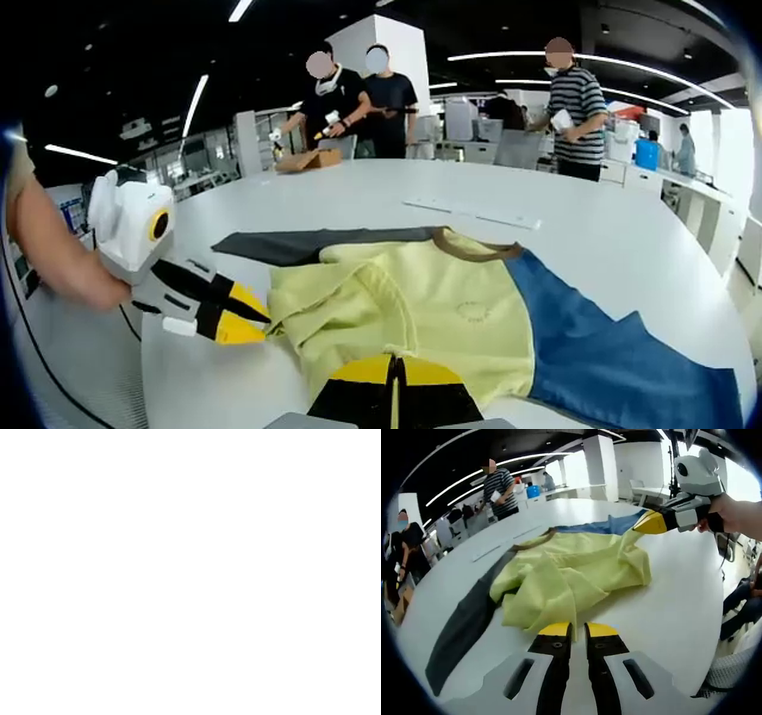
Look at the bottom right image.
d_depth(the point at (661, 569), the point at (615, 657)) (m): 0.123
d_depth(the point at (567, 518), the point at (618, 553)) (m): 0.266
d_depth(the point at (475, 532), the round white table @ (678, 607)) (m): 1.495
d_depth(the point at (645, 492), the point at (600, 512)) (m): 1.043
the round white table @ (678, 607) to the point at (645, 492) dist (m): 2.097
estimated 3D distance, the point at (618, 553) to the point at (661, 569) (m): 0.092
